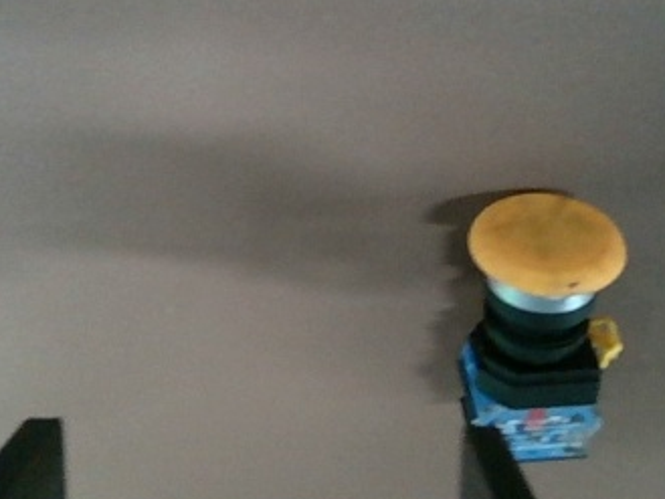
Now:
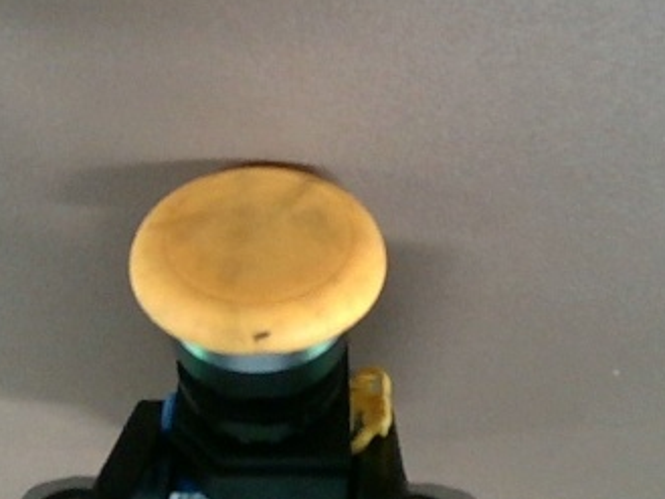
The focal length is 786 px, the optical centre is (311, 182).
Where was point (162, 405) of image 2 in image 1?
[439, 355]
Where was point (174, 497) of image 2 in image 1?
[481, 410]
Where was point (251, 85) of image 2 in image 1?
[524, 144]
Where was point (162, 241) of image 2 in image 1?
[493, 239]
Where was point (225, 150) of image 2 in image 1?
[502, 184]
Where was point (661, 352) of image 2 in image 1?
out of view
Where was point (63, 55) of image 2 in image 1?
[414, 132]
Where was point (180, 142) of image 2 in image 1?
[475, 180]
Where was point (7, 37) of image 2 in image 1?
[383, 123]
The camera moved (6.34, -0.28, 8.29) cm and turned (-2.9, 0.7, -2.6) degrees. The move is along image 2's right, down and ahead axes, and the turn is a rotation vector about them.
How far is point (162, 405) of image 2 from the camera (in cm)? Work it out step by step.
Same point in image 1: (439, 355)
Lens distortion: small
Corrected for the turn = (439, 355) rotated by (2.9, -0.7, 2.6) degrees = (421, 319)
Shift in x = 421 - 162 = 259 px
Pixels from centre = 421 - 311 = 110 px
Depth = (focal length × move right - pixels from centre × move ahead) / shift = (786 × 6.34 - 110 × 8.29) / 259 = (4983.24 - 911.9) / 259 = 4071.34 / 259 = 15.7 cm
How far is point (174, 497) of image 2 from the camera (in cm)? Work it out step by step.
Same point in image 1: (481, 410)
Lens distortion: small
Corrected for the turn = (481, 410) rotated by (2.9, -0.7, 2.6) degrees = (459, 374)
Shift in x = 459 - 174 = 285 px
Pixels from centre = 459 - 311 = 148 px
Depth = (focal length × move right - pixels from centre × move ahead) / shift = (786 × 6.34 - 148 × 8.29) / 285 = (4983.24 - 1226.92) / 285 = 3756.32 / 285 = 13.2 cm
